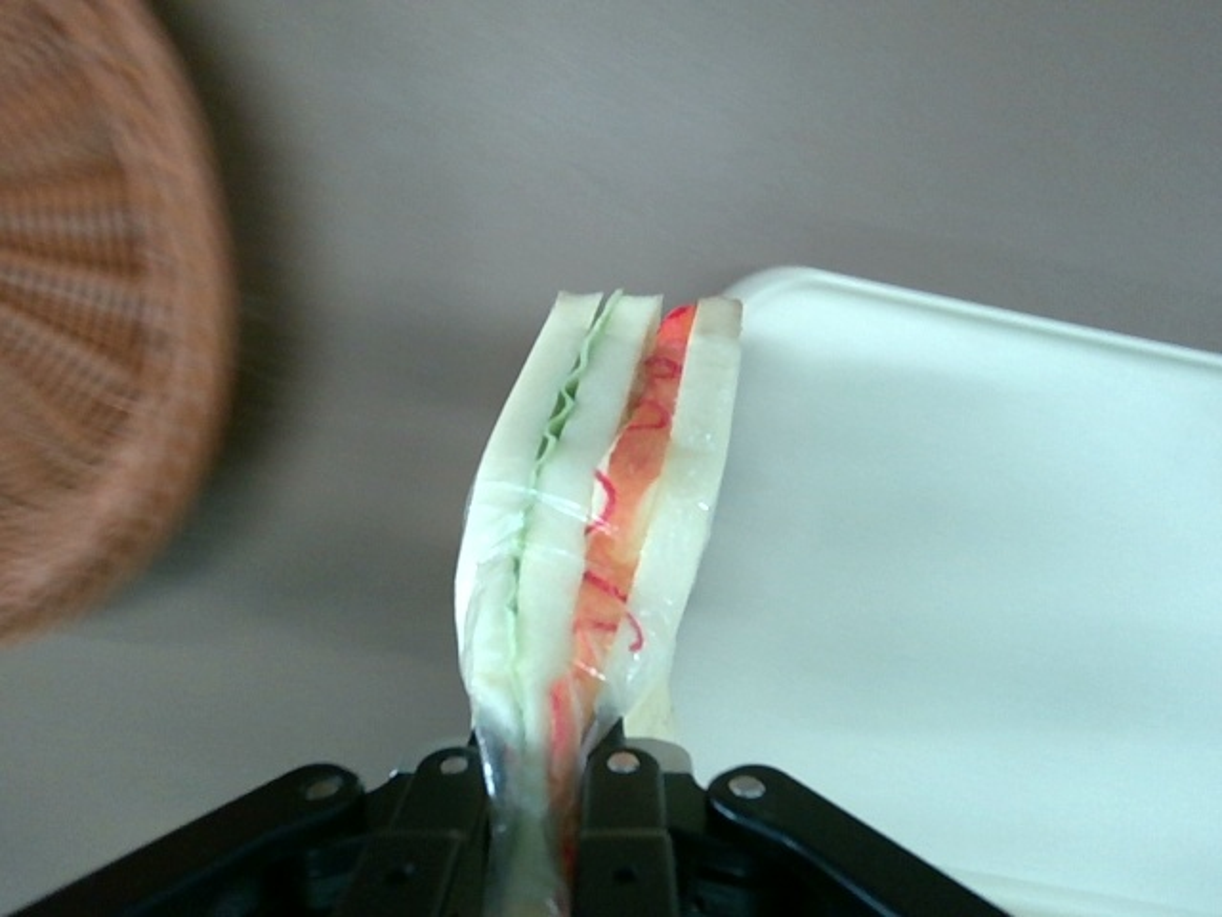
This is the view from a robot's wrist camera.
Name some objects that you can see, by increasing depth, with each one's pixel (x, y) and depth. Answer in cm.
- brown wicker basket: [117, 316], 25.7 cm
- white plastic tray: [961, 581], 29.5 cm

